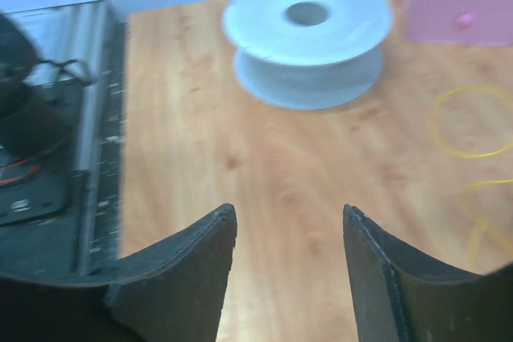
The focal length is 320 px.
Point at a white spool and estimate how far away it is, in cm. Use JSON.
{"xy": [308, 60], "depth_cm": 32.7}
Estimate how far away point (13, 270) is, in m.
0.273
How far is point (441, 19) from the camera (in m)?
0.420
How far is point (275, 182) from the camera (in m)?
0.324
